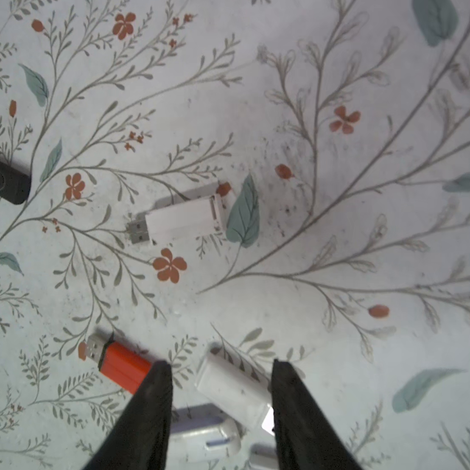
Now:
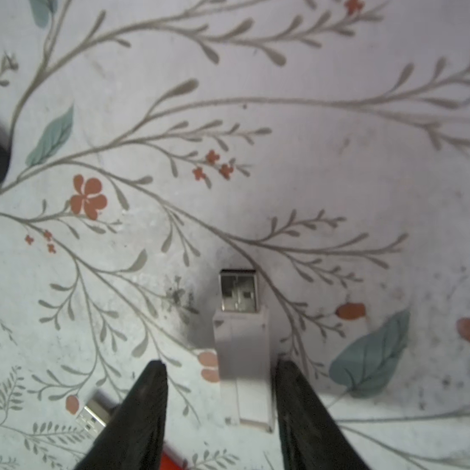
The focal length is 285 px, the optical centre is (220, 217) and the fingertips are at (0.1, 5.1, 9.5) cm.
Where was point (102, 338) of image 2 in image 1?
[95, 281]
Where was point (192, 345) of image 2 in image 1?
[148, 258]
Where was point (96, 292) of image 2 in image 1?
[86, 248]
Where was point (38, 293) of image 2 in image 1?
[53, 266]
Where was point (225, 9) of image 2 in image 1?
[122, 65]
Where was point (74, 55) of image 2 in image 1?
[58, 113]
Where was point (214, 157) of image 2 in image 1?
[133, 134]
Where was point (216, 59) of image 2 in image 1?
[123, 87]
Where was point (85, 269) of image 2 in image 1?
[78, 234]
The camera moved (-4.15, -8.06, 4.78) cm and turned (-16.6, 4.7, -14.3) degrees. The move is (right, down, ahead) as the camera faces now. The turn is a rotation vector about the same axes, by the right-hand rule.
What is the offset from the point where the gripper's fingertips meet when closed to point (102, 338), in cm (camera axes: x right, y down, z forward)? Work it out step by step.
Match in image 1: (95, 281)
Lens distortion: small
Corrected for the turn = (95, 281) rotated by (16.6, -4.7, 14.3) degrees = (65, 162)
Parallax in y = 162 - 338 = -176 px
Pixels from centre = 162 - 217 = -55 px
Depth = (focal length * move down - pixels from centre * move ahead) / parallax = (285 * (-8.06) - (-55) * 4.78) / (-176) = (-2297.1 - (-262.9)) / (-176) = -2034.2 / (-176) = 11.6 cm
Right of the camera ~ -4.8 cm
Down from the camera ~ 4.6 cm
Offset = (right, down, depth) - fingertips = (-4.8, 4.6, 11.6) - (0.1, 5.1, 9.5) = (-4.9, -0.5, 2.1) cm
Between the fingers? no
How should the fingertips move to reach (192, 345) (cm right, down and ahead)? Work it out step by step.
Match in image 1: (148, 258)
Lens distortion: small
Corrected for the turn = (148, 258) rotated by (16.6, -4.7, 14.3) degrees = (124, 153)
Parallax in y = 153 - 345 = -192 px
Pixels from centre = 153 - 217 = -64 px
Depth = (focal length * move down - pixels from centre * move ahead) / parallax = (285 * (-8.06) - (-64) * 4.78) / (-192) = (-2297.1 - (-305.92)) / (-192) = -1991.18 / (-192) = 10.4 cm
Right of the camera ~ -1.0 cm
Down from the camera ~ 4.4 cm
Offset = (right, down, depth) - fingertips = (-1.0, 4.4, 10.4) - (0.1, 5.1, 9.5) = (-1.1, -0.7, 0.9) cm
Between the fingers? maybe
